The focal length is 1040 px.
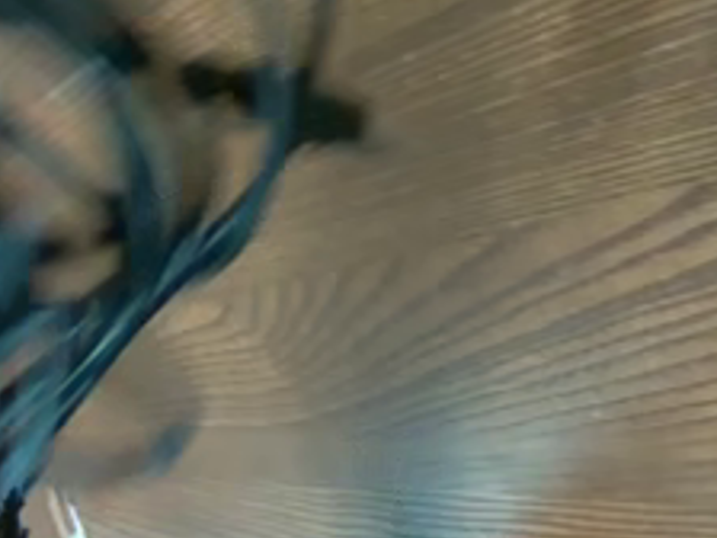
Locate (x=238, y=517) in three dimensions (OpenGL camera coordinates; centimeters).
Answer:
(-7.6, -16.6, -74.3)

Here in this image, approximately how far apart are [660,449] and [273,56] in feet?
0.831

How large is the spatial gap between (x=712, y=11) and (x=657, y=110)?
42 millimetres

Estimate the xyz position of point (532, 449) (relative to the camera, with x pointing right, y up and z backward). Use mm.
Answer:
(78, -79, -457)

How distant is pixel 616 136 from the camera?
1.150 feet

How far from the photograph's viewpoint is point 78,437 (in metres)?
0.947

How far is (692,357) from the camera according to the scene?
0.362m

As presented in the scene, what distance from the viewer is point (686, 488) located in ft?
1.283

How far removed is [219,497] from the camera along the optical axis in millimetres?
756

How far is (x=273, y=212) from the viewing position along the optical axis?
55.3 centimetres

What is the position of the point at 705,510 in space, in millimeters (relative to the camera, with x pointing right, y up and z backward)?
(133, -92, -388)

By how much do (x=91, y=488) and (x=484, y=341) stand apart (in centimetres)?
61.6

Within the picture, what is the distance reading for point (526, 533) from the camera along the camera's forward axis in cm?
48.5

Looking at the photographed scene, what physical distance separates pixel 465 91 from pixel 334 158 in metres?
0.105

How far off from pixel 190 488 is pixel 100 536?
25.7cm

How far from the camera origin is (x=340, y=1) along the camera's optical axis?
442mm

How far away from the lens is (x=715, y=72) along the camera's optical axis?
1.012ft
